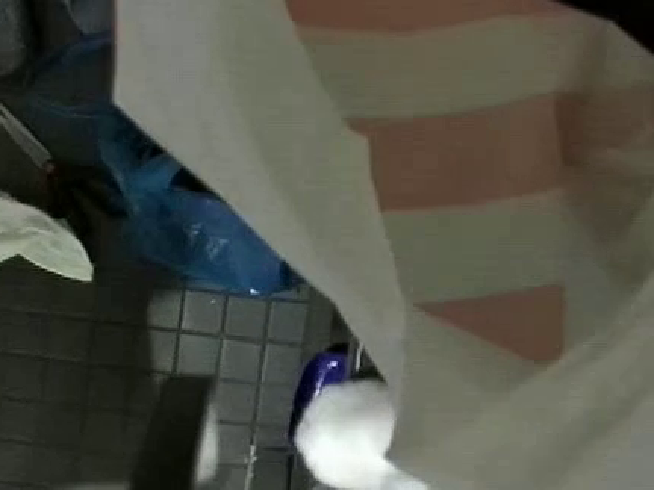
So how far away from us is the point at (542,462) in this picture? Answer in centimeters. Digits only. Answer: 19.4
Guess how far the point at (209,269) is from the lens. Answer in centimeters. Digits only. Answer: 129.8
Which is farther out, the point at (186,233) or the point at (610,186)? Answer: point at (186,233)
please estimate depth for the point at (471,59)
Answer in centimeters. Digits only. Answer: 25.7
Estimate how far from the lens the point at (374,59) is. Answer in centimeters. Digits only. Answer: 24.9
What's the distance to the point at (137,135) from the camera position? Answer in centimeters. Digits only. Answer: 118.2
